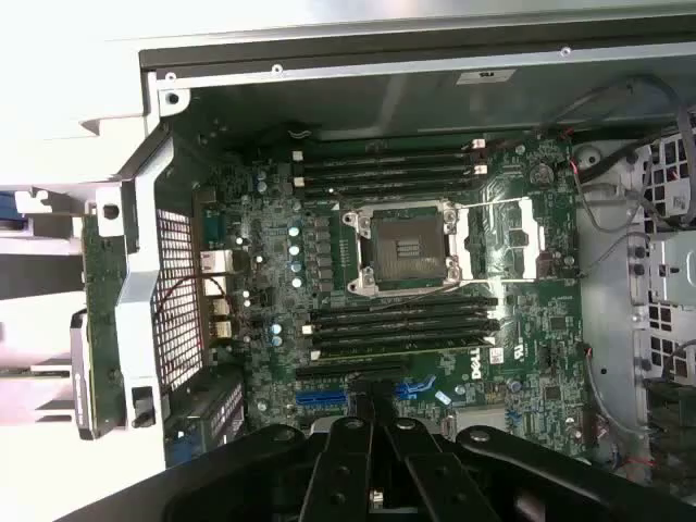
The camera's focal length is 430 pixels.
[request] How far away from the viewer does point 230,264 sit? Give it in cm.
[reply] 32.1 cm
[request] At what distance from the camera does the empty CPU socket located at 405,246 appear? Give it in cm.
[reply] 35.0 cm
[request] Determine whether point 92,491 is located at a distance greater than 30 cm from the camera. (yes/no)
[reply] yes
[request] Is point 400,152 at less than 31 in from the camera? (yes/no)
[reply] yes
